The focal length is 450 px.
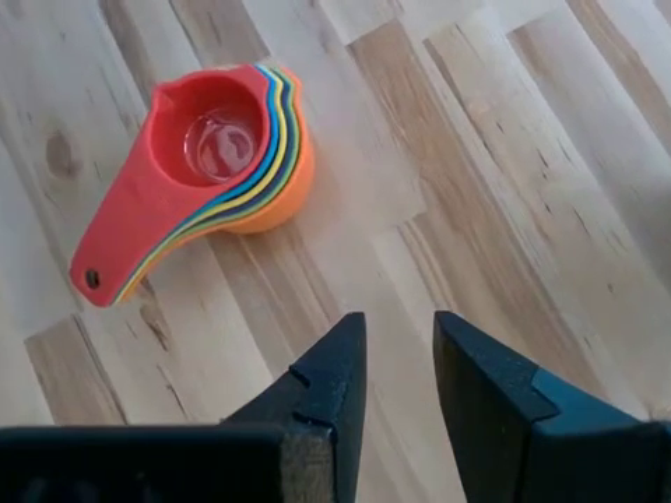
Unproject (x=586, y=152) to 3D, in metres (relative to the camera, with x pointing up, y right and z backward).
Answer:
(0.059, 0.149, -0.260)

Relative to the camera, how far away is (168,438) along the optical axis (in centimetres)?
3.5

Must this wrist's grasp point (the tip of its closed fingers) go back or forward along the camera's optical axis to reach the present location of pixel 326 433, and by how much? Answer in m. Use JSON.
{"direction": "back", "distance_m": 0.053}

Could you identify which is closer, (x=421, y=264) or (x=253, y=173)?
(x=253, y=173)

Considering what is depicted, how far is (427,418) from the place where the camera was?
0.254 m

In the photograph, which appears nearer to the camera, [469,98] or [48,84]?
[469,98]

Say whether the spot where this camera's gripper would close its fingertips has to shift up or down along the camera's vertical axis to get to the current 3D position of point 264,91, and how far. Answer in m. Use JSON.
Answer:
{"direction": "up", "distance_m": 0.096}

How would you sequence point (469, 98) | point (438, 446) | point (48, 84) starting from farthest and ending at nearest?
point (48, 84) → point (469, 98) → point (438, 446)

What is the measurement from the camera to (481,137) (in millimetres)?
270

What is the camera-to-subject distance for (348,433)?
71 millimetres

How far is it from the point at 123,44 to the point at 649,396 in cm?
39.1

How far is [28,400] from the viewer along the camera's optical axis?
28.8cm

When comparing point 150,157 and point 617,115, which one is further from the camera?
point 617,115

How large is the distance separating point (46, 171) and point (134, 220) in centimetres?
13.3

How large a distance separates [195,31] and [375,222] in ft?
0.584

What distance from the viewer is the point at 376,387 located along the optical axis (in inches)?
10.22

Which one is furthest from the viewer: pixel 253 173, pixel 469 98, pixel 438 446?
pixel 469 98

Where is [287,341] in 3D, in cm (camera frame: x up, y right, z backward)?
(-5.3, -2.8, -27.0)

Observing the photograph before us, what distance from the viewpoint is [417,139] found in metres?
0.275

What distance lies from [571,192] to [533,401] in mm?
233

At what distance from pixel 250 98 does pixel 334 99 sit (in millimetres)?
77

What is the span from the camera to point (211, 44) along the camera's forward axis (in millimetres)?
303

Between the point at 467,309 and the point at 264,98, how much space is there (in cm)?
15.8

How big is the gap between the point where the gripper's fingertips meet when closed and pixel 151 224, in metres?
0.154

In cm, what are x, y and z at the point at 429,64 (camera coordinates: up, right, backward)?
(11.7, 5.9, -28.0)

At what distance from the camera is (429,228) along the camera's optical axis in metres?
0.267

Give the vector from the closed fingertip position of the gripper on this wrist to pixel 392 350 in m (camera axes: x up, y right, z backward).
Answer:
(-0.038, 0.016, -0.153)
